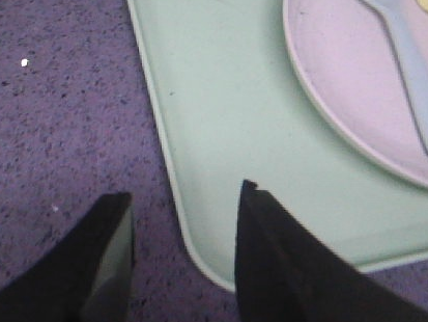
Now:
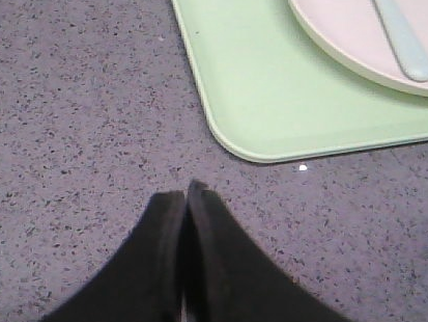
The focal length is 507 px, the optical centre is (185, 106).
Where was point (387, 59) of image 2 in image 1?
[406, 134]
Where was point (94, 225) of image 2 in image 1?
out of view
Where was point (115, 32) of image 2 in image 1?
[63, 93]
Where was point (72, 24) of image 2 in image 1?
[4, 81]
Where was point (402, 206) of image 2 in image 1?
out of view
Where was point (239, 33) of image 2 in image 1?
[225, 92]
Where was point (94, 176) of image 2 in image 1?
hidden
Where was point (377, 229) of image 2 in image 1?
out of view
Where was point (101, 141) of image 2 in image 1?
hidden
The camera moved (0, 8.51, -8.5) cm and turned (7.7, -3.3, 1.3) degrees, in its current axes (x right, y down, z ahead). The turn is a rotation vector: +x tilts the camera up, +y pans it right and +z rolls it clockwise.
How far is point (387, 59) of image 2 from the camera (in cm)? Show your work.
Match in image 1: (406, 134)
Lens distortion: small
With the camera's turn undone = (406, 134) rotated by (-7.7, 3.3, -1.3) degrees = (447, 199)
Shift in y = 199 − 59 = 140 px
Pixels from centre = 199 − 106 = 93 px
Depth = (focal length × move down − pixels from centre × move ahead) / shift = (507 × 8.51 − 93 × (-8.5)) / 140 = (4314.57 − (-790.5)) / 140 = 5105.07 / 140 = 36.5 cm
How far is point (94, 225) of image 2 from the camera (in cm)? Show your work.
Match in image 1: out of view, so can't triangulate
Depth by eye ≈ 28.0 cm
